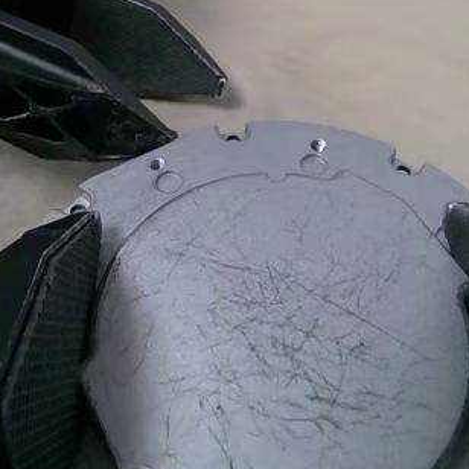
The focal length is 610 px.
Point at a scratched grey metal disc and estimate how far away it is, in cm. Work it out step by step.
Pixel: (279, 370)
Endpoints: (95, 324), (466, 327)
Span in pixels = √((466 − 95)² + (327 − 324)²) = 371 px
Real span ≈ 5.4 cm
Depth = focal length × real span / span in pixels = 610 × 5.4 / 371 = 8.9 cm
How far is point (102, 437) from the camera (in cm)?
8.0
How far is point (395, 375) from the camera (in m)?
0.082
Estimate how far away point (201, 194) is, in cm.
10.6
